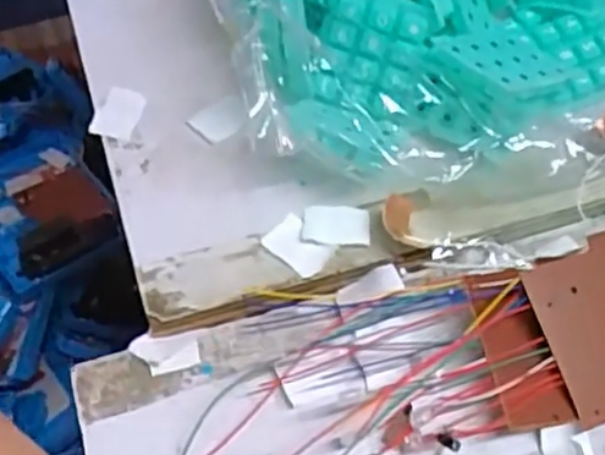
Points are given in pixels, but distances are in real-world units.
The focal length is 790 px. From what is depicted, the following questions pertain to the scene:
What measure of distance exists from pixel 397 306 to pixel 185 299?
8.9 cm

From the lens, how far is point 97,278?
772 millimetres

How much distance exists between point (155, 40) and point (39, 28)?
0.798 metres

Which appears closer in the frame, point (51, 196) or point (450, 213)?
point (450, 213)

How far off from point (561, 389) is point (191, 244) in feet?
0.543

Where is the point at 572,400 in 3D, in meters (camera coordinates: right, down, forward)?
(0.107, 0.068, 0.304)

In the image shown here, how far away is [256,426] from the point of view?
31.4 centimetres

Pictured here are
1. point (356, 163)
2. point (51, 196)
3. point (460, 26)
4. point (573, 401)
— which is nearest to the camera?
point (573, 401)

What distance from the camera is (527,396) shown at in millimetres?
301

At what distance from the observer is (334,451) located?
30.9cm

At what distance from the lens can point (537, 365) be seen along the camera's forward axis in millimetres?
306

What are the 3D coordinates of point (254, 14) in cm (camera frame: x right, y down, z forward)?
(-2.0, -9.1, 34.8)

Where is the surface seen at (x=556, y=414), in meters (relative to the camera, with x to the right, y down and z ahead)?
(0.099, 0.073, 0.301)

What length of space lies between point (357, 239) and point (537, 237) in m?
0.086

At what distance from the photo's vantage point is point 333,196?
0.356 metres

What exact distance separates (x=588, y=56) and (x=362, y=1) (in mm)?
118

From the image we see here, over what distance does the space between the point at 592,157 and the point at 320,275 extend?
13.7cm

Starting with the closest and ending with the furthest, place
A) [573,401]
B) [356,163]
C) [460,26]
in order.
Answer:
[573,401]
[356,163]
[460,26]

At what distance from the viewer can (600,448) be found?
0.306 m

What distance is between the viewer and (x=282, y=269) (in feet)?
1.103

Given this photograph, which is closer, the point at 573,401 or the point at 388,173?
the point at 573,401

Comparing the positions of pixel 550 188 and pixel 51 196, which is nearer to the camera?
pixel 550 188

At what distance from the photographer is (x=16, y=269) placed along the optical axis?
0.775m
